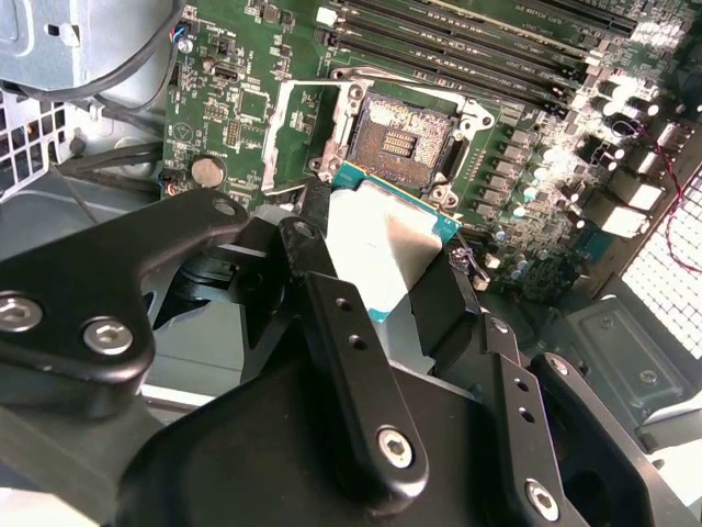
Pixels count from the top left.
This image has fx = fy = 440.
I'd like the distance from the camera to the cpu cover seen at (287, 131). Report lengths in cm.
26.9 cm
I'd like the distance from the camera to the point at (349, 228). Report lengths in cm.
14.3 cm
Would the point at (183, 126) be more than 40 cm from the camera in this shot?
no
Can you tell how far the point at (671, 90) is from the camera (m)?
0.252 m
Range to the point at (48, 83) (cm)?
17.7 cm
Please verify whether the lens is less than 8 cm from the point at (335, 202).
no
